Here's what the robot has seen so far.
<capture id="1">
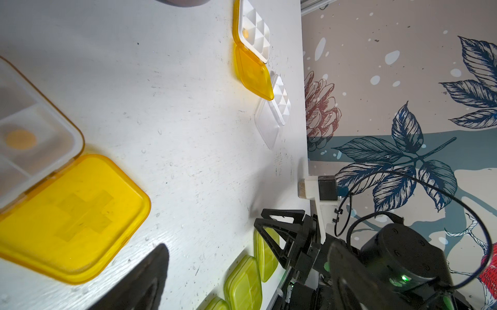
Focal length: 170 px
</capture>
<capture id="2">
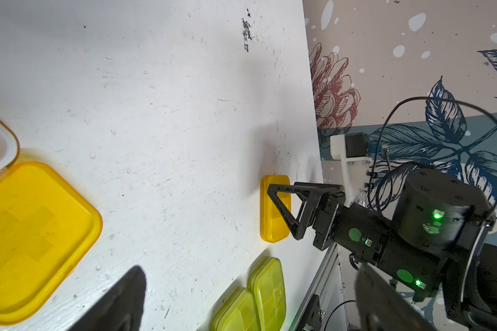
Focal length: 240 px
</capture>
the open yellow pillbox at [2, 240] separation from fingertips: 6.0 in.
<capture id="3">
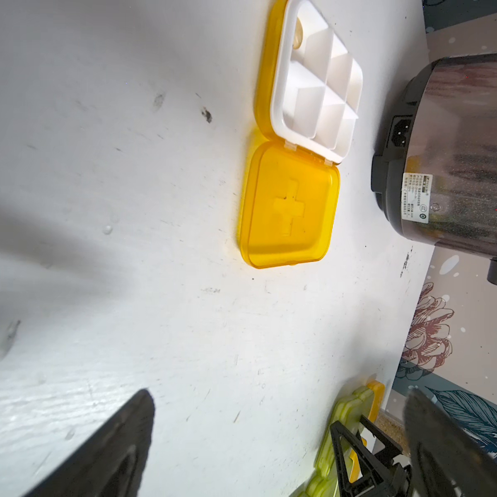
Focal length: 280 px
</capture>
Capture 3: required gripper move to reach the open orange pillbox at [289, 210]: Right by 0.4 in, up by 0.7 in, forward by 4.9 in.
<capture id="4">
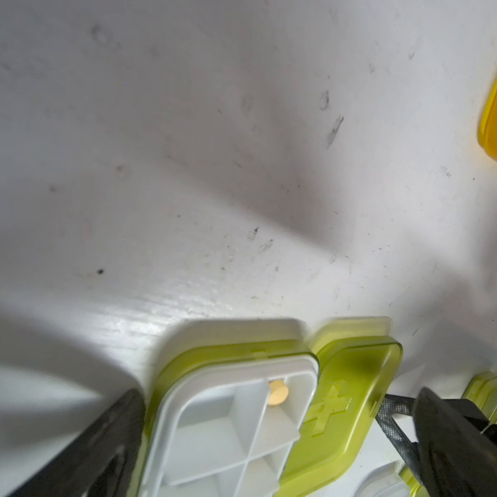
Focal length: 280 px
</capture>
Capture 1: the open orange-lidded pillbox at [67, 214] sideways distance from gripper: Left by 5.0 in.
